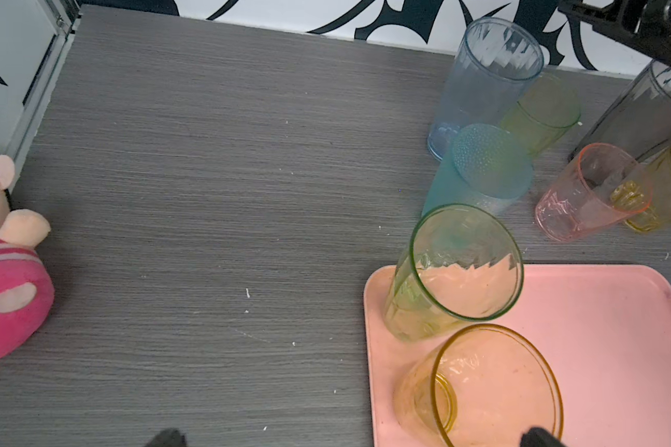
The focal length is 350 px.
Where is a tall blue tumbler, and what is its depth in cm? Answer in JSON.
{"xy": [490, 85], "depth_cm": 34.2}
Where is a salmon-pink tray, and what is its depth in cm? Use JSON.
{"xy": [601, 318], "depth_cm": 40.1}
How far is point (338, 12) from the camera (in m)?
0.534
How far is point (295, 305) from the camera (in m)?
0.357
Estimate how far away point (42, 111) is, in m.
0.402
